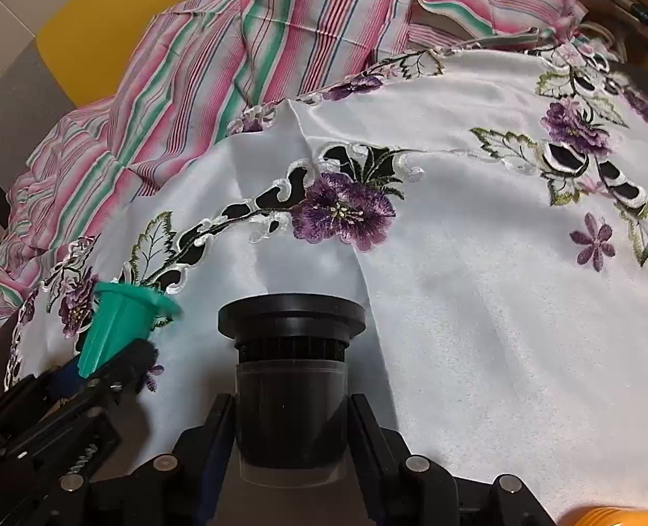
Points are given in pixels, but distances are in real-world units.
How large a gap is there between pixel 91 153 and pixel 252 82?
0.29 metres

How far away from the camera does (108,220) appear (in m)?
0.40

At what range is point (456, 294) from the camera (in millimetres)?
140

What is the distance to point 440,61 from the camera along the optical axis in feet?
0.82

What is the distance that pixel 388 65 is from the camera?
27.3 centimetres

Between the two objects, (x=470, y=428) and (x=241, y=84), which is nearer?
(x=470, y=428)

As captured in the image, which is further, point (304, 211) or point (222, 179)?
point (222, 179)

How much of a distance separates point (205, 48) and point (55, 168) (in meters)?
0.41

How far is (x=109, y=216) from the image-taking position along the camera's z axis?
396mm

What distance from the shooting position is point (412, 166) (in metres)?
0.17

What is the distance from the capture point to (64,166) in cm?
39.1

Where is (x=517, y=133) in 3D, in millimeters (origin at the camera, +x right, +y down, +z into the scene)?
(136, -96, 184)

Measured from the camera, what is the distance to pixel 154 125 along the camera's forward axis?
16.15 inches

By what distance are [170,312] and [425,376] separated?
13.6cm

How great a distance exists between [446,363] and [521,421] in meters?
0.04

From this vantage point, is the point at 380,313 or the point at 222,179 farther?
the point at 222,179

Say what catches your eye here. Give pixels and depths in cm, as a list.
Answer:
- green spool [118,324]: 15.0 cm
- black cylindrical cap [292,375]: 9.5 cm

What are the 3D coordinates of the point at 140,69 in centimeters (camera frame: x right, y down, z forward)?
(-28.9, -34.6, 40.9)
